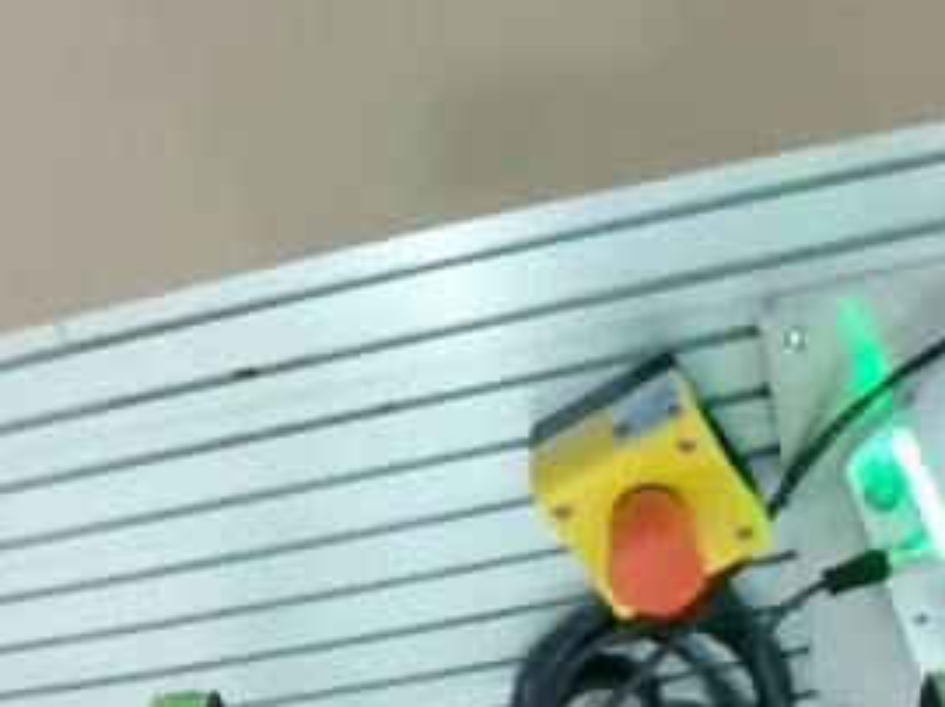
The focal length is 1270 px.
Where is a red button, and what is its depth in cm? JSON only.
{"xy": [663, 572], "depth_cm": 46.6}
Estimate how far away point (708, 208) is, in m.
0.50
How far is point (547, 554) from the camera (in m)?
0.58
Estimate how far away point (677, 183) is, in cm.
49.7
